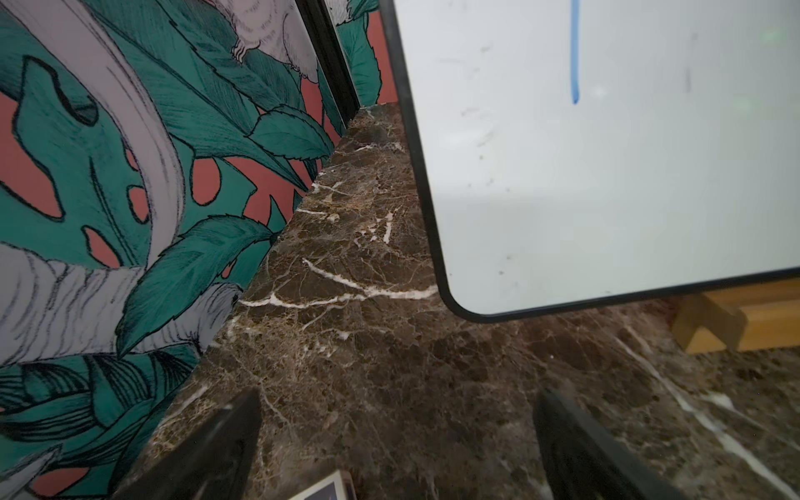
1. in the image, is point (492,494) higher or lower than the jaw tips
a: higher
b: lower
b
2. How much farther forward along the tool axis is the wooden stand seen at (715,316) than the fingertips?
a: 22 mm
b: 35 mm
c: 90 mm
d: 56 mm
b
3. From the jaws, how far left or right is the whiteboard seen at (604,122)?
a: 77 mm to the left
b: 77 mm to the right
b
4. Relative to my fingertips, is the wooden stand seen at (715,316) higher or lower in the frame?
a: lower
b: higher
b
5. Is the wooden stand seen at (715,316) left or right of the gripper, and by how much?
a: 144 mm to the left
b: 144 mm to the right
b
